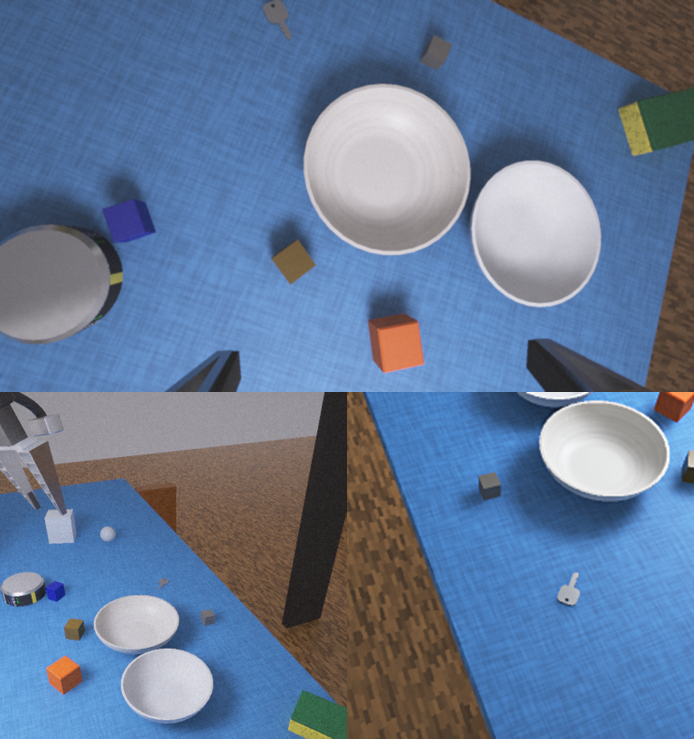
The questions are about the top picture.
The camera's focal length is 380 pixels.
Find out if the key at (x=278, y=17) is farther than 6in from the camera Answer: yes
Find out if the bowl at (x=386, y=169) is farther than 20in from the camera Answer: no
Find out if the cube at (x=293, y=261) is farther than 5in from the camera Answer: yes
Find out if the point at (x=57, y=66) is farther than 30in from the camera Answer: no
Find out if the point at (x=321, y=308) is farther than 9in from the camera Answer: yes
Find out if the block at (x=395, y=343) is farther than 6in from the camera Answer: yes
